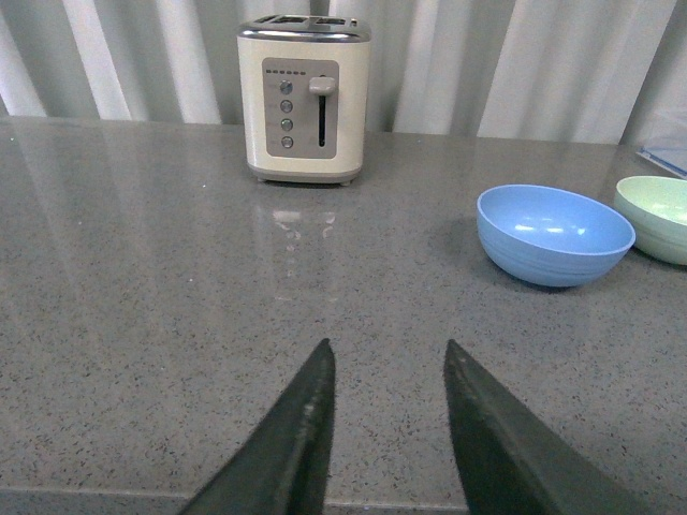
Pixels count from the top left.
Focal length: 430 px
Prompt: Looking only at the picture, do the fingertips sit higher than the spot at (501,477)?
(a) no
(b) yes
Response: (b)

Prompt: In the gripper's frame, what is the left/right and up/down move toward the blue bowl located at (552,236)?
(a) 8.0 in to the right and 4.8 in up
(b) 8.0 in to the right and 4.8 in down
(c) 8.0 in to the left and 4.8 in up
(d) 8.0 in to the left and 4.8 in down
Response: (b)

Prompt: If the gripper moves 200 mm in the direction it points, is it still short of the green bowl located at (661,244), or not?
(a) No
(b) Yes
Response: (b)

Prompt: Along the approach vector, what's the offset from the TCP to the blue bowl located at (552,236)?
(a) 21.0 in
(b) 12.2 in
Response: (b)

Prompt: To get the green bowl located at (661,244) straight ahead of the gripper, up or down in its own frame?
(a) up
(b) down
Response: (b)

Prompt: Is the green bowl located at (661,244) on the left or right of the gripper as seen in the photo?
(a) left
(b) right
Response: (b)

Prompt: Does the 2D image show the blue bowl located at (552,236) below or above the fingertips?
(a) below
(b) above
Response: (b)

